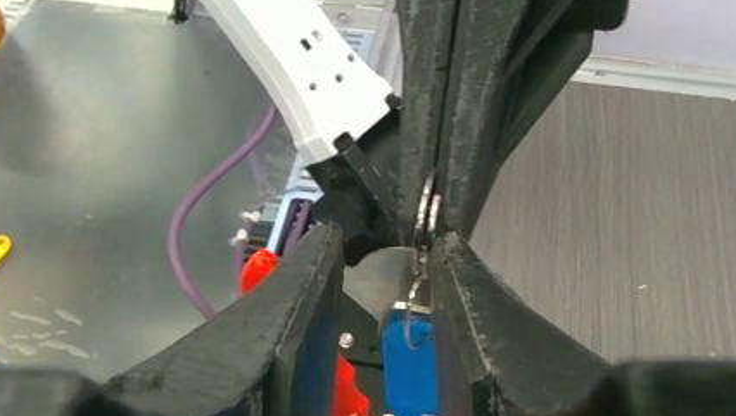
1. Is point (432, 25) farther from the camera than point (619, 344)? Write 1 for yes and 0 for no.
0
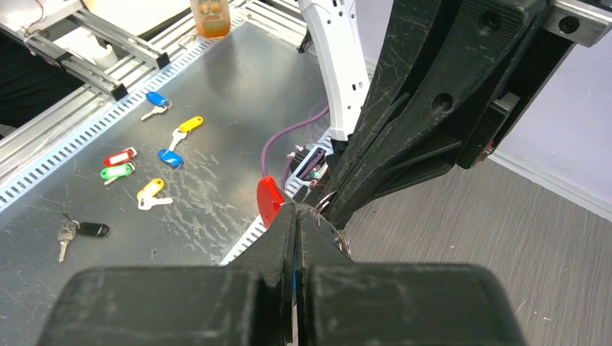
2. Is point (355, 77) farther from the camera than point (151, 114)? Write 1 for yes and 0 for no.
0
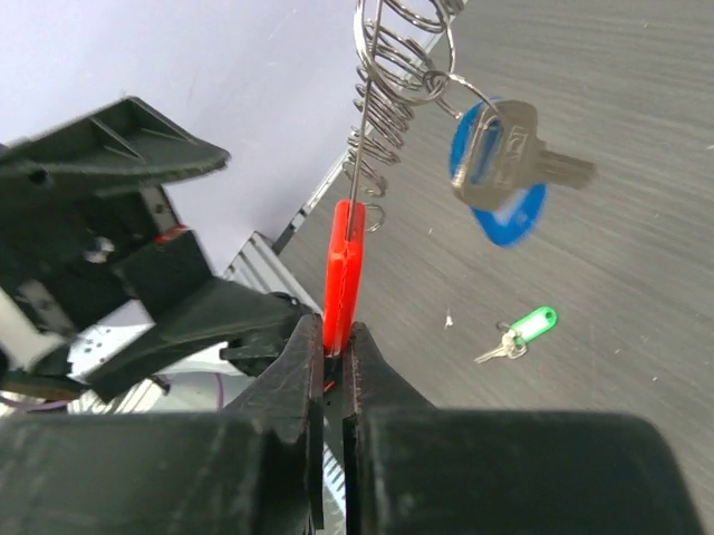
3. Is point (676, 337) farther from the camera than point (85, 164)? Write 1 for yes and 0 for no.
1
